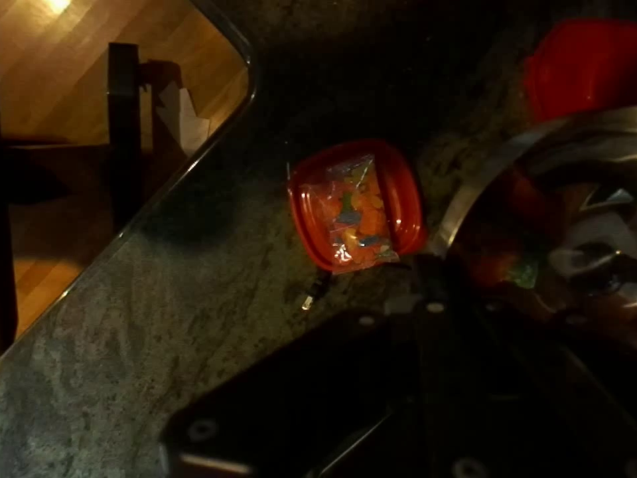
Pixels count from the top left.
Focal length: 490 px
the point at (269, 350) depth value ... 25.7 in
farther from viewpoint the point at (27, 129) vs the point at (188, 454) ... the point at (27, 129)
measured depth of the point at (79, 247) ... 60.6 in
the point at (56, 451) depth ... 27.2 in
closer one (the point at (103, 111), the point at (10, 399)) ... the point at (10, 399)
